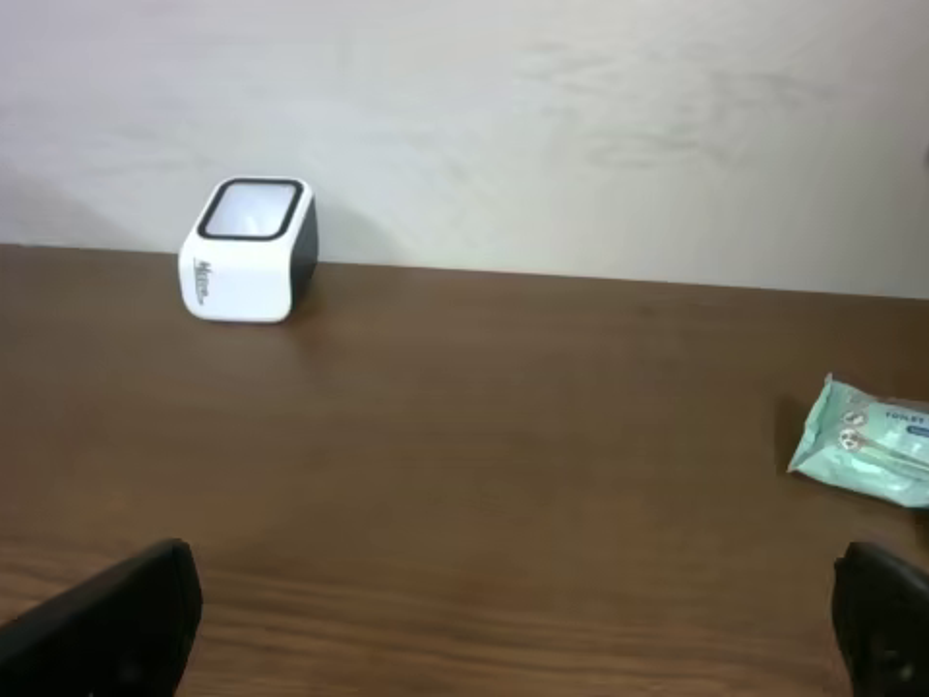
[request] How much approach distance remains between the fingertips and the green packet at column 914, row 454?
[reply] 0.219 m
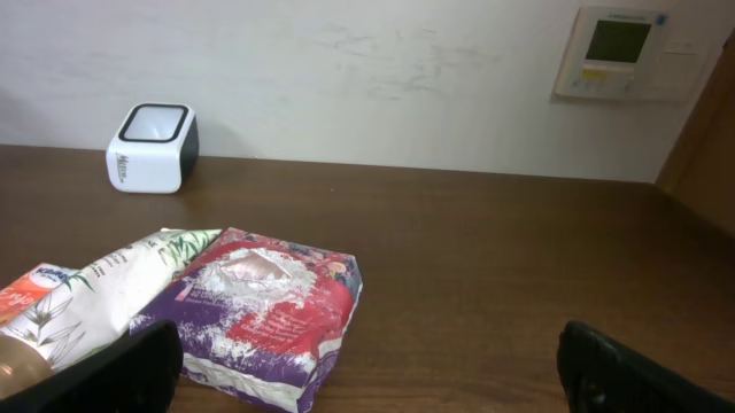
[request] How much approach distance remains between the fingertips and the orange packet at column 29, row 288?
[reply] 0.167 m
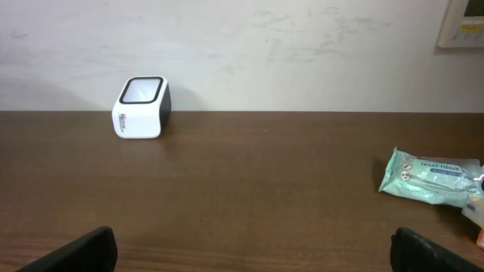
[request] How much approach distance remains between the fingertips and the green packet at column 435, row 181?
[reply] 0.218 m
